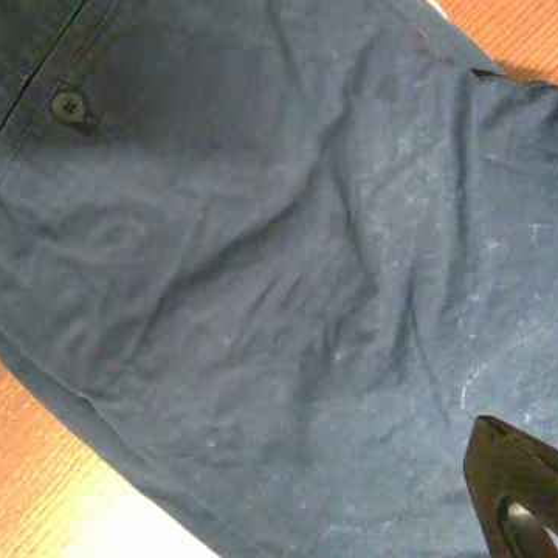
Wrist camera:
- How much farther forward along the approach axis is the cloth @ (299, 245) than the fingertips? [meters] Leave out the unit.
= 0.161
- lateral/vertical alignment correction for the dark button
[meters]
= 0.069 left / 0.048 up
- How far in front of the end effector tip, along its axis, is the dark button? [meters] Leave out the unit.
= 0.177
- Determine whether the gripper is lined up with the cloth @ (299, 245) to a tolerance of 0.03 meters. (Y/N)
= N.
